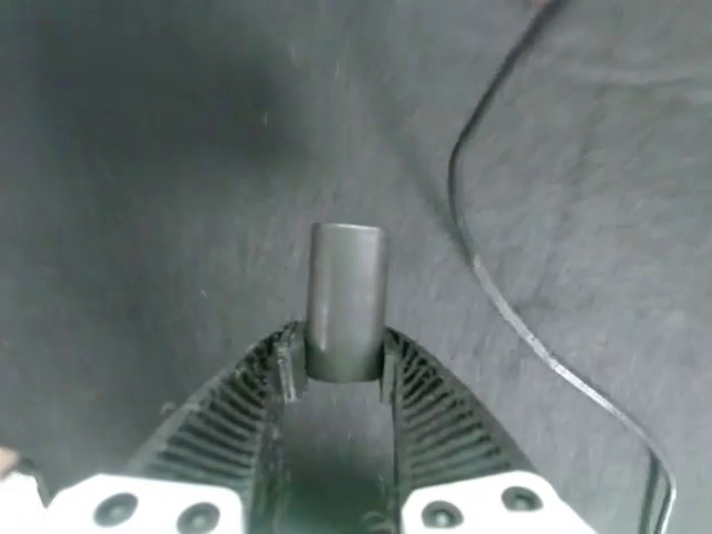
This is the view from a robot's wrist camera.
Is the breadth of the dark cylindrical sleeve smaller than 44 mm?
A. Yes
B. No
A
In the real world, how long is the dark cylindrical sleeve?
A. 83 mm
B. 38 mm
B
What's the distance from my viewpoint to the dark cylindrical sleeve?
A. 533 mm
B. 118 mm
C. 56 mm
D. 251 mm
B
